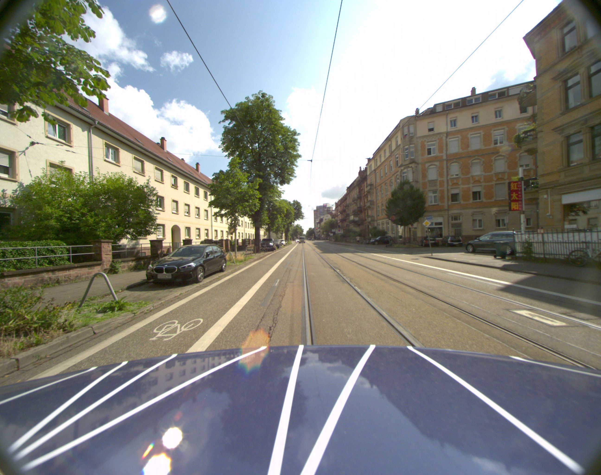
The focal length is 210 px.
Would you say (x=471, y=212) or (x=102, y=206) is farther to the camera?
(x=471, y=212)

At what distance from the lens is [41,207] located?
10288 millimetres

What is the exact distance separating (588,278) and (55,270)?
18.4 metres

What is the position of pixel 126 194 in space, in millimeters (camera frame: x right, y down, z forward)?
(-10568, -2745, 12723)

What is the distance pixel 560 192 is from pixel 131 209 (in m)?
27.5

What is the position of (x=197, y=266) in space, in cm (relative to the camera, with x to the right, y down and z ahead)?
(-395, 100, 799)

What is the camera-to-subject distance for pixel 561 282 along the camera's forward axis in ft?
22.7

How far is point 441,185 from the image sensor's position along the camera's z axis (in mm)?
31821

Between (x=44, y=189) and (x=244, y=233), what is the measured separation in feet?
137

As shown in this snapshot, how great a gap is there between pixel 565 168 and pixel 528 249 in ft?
27.4

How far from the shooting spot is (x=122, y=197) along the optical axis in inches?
507

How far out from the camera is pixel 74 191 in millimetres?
11542

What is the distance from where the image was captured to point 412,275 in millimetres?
8731

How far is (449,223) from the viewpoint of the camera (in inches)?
1246

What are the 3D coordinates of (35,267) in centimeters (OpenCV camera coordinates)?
(-915, 94, 724)

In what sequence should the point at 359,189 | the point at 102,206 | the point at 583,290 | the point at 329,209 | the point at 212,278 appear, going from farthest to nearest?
the point at 359,189 > the point at 329,209 > the point at 102,206 > the point at 212,278 > the point at 583,290

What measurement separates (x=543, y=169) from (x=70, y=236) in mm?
29615

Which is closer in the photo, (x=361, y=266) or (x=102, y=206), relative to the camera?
(x=361, y=266)

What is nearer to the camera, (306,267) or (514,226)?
(306,267)

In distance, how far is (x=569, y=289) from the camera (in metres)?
6.05

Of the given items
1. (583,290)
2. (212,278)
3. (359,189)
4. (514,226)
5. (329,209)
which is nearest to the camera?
(583,290)

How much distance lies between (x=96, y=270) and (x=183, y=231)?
18422mm

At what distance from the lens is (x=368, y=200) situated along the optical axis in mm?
50681
